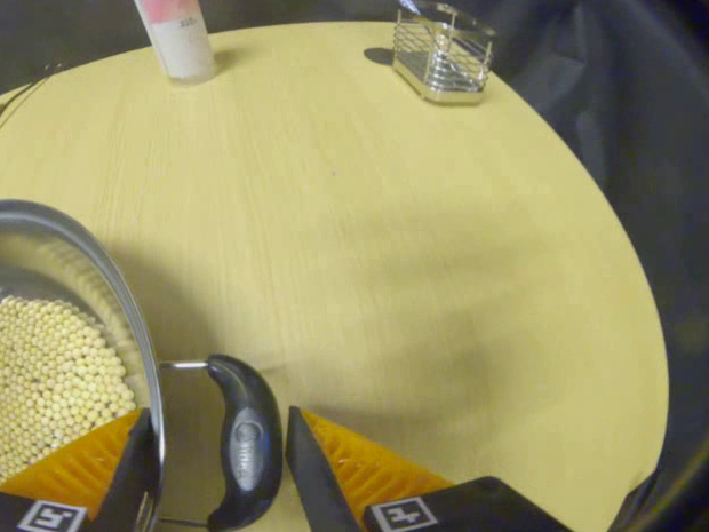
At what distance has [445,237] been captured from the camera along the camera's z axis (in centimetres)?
25.3

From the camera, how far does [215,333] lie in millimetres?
198

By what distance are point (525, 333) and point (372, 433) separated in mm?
121

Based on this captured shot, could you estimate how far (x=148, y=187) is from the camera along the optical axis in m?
0.249

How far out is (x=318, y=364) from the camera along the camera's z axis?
0.647ft

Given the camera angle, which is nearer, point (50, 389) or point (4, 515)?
point (4, 515)

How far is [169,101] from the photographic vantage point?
1.029 ft

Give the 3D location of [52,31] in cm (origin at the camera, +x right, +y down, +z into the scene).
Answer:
(-39.1, -41.4, 29.7)

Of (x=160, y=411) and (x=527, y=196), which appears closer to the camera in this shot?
(x=160, y=411)

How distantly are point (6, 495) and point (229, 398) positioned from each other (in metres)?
0.087

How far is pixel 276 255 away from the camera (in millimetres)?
230

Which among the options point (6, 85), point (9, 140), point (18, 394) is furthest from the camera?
point (6, 85)

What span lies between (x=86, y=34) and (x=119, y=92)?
0.186 metres

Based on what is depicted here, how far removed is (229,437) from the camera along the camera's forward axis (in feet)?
0.373

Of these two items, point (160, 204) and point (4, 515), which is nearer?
point (4, 515)

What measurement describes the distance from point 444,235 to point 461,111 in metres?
0.180

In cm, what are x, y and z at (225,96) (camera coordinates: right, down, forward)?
(-11.5, -19.6, 32.0)

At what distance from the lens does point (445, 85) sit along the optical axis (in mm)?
316

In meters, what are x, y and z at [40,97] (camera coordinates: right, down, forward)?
(-0.403, -0.281, 0.320)

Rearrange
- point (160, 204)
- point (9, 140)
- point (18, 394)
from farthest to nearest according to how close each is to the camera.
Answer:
point (9, 140), point (160, 204), point (18, 394)

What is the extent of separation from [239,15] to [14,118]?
1.208ft

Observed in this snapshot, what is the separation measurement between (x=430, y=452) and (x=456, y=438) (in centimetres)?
1.8

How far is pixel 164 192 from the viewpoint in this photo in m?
0.248
